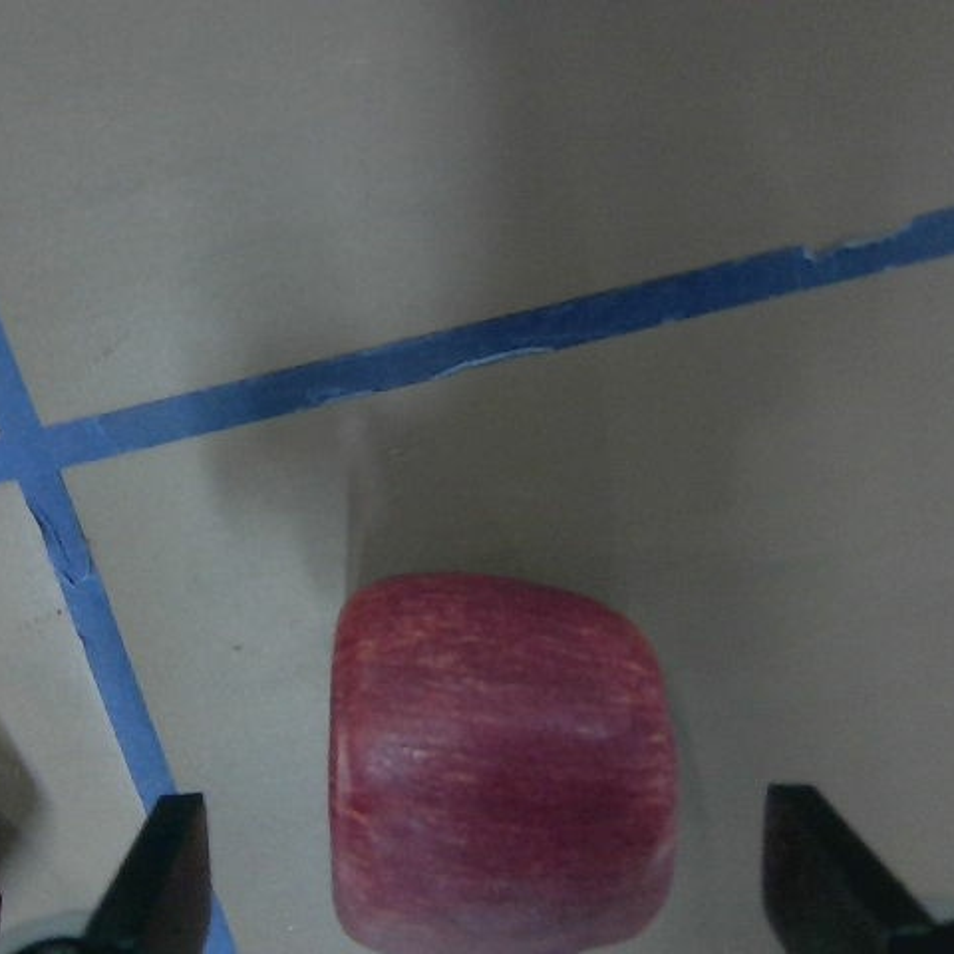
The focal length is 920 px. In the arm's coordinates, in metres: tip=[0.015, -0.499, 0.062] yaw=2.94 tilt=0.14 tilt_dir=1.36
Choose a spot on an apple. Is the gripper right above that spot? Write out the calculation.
Apple: pixel (503, 756)
Going straight down, the gripper lands at: (480, 811)
Offset right in the picture ≈ 0.004 m
Offset up in the picture ≈ 0.009 m
Picture right, in the arm's axes = (cos(yaw), sin(yaw)) = (cos(2.94), sin(2.94)) = (-0.980, 0.200)
Picture up, in the arm's axes = (-sin(yaw), cos(yaw)) = (-0.200, -0.980)
Move = offset right × picture right + offset up × picture up = 0.004 × (-0.980, 0.200) + 0.009 × (-0.200, -0.980) = (-0.006, -0.008) m
New position = tip + move = (0.015, -0.499) + (-0.006, -0.008) = (0.009, -0.507) m
Distance to move = √((-0.006)² + (-0.008)²) = 0.010 m
Lined up (within 0.02 m)? 0.010 < 0.02, so yes
